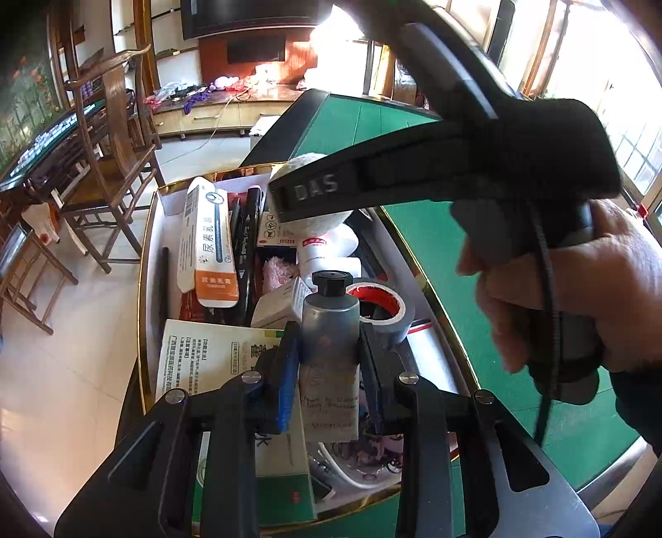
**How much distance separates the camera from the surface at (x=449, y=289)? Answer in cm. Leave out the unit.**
25

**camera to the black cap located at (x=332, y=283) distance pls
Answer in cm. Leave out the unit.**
11

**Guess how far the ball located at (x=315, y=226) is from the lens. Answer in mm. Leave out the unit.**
186

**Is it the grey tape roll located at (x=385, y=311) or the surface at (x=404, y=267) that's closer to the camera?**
grey tape roll located at (x=385, y=311)

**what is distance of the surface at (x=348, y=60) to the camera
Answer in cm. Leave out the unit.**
155

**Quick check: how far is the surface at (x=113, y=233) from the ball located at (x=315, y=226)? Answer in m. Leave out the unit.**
1.58

